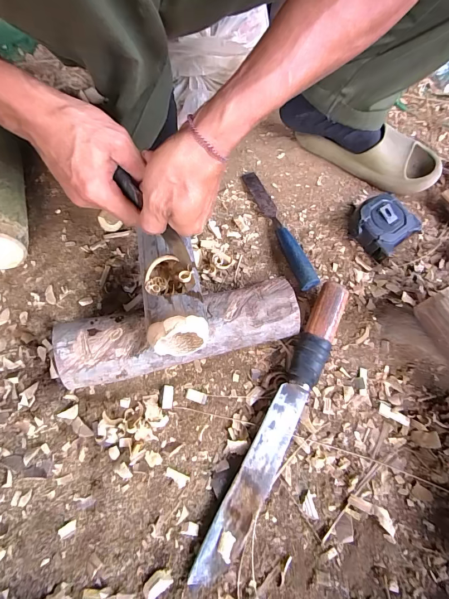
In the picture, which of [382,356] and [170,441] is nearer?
[170,441]

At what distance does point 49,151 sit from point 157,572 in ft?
1.288

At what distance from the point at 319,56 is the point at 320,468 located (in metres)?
0.385

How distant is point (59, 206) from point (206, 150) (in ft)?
1.148

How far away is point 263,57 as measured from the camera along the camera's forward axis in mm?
225

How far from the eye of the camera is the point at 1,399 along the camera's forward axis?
1.218ft

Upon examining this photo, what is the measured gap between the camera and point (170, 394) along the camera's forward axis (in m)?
0.372

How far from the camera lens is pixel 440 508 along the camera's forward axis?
0.341 m

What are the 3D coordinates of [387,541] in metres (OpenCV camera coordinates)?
(0.166, 0.247, 0.326)

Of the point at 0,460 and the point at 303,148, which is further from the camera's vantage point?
the point at 303,148

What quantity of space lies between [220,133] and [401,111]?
56.9cm

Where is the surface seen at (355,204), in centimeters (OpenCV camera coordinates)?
(21.2, -15.2, 51.5)

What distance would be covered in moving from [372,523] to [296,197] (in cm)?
43.8

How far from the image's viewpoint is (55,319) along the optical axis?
1.359 ft

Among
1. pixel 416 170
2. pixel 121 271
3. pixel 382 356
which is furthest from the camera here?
pixel 416 170

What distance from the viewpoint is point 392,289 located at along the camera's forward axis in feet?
1.446

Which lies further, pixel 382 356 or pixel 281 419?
pixel 382 356

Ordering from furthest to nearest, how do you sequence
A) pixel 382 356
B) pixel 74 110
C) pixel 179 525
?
1. pixel 382 356
2. pixel 179 525
3. pixel 74 110

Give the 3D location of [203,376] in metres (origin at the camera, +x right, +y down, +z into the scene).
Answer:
(-0.025, 0.094, 0.389)

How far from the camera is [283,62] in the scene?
21.9 centimetres

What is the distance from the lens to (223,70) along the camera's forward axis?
0.597m

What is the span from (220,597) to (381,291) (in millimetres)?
389

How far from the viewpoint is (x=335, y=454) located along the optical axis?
0.362 metres
